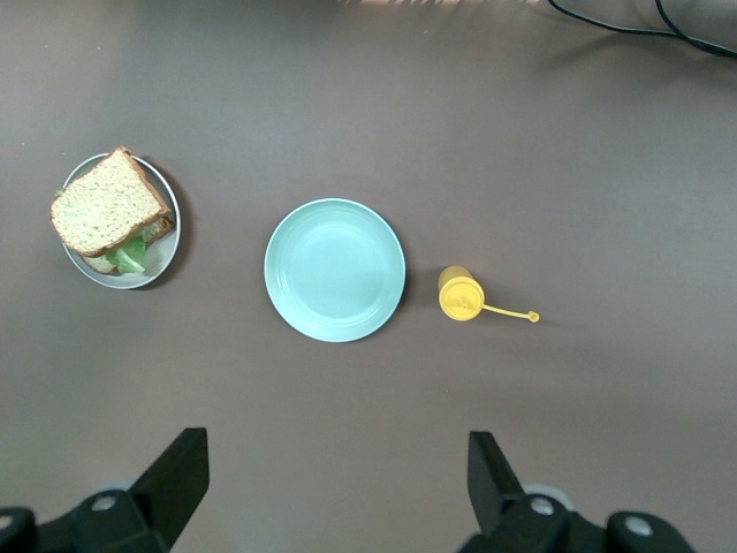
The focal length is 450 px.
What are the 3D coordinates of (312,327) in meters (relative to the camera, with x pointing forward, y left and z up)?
(0.637, 0.084, -0.070)

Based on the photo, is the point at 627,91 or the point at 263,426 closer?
the point at 627,91

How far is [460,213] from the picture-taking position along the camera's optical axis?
604 millimetres

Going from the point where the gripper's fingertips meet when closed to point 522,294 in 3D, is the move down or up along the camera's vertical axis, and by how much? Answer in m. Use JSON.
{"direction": "up", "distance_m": 0.038}

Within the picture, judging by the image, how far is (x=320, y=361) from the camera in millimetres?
660

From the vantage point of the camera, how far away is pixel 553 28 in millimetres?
560

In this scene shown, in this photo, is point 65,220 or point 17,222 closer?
point 65,220

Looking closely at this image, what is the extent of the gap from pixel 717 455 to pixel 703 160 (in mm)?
390

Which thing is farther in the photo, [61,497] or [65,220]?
[61,497]

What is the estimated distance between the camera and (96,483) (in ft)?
2.447

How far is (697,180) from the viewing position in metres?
0.556

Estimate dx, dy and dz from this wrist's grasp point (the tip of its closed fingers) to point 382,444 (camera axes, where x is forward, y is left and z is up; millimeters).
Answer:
(498, -28, -187)

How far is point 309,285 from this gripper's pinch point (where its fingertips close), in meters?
0.486

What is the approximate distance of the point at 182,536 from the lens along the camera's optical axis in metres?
0.732

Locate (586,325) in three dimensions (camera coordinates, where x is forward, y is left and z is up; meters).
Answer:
(0.596, -0.289, -0.063)

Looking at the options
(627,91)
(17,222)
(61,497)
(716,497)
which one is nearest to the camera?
(627,91)

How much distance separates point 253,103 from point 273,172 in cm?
10.0

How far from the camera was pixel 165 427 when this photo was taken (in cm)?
71.4

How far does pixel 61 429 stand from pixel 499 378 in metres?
0.720

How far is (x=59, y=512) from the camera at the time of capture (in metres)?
0.764

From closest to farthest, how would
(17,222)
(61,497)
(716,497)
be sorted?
(716,497), (17,222), (61,497)

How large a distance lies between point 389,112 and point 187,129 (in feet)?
0.977

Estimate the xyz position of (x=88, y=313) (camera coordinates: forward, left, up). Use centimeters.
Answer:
(70.9, 45.5, -5.7)

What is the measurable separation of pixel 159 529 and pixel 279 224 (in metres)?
0.524

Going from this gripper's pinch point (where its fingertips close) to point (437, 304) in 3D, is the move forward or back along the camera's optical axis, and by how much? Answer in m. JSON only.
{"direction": "forward", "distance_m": 0.460}

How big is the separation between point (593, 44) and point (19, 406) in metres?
1.035

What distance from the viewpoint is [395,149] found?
607 millimetres
